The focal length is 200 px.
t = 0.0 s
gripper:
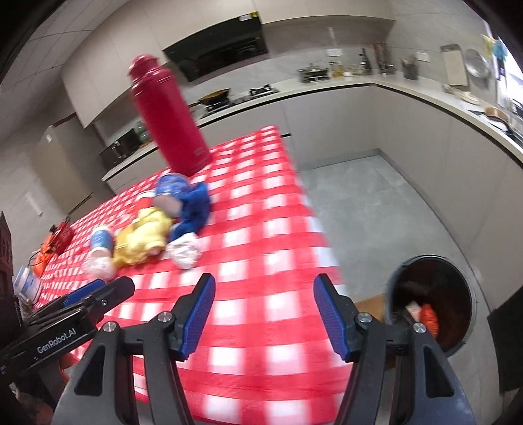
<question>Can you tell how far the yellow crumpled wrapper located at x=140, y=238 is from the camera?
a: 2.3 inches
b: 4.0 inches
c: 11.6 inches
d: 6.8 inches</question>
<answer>c</answer>
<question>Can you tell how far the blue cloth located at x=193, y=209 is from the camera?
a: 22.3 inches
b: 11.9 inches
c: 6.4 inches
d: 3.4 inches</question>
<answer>b</answer>
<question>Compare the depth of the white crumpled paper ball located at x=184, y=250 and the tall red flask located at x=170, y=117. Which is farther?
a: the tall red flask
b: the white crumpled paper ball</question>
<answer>a</answer>
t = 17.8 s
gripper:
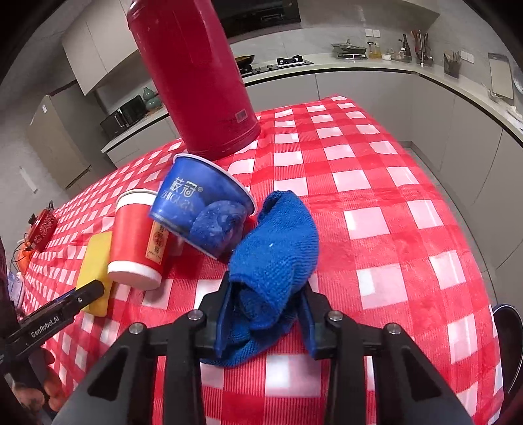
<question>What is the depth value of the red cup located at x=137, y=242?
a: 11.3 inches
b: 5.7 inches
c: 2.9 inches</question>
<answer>b</answer>
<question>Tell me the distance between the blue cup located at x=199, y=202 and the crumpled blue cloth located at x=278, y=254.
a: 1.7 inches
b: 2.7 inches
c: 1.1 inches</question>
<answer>b</answer>
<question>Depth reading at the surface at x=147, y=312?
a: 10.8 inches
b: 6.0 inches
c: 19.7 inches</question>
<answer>b</answer>
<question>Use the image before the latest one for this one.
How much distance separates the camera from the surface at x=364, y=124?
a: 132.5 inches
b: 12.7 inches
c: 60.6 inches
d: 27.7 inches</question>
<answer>c</answer>
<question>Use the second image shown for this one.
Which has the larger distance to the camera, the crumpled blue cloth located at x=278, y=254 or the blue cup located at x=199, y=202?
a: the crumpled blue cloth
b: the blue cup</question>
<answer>b</answer>
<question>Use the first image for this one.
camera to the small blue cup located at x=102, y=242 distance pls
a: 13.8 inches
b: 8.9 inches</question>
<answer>a</answer>
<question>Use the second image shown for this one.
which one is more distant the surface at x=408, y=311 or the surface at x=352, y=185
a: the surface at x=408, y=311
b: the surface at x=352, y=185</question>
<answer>b</answer>
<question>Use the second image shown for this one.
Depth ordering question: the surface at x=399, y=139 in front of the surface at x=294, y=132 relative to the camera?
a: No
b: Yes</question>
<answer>a</answer>
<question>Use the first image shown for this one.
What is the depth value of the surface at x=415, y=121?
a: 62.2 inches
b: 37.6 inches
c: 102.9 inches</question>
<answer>b</answer>
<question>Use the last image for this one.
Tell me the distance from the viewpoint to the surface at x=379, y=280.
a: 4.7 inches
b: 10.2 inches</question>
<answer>a</answer>
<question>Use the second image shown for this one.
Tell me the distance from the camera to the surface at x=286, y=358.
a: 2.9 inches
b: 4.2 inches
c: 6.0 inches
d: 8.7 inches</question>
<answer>b</answer>
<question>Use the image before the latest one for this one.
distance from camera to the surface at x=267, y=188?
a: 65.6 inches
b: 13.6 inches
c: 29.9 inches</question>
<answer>b</answer>
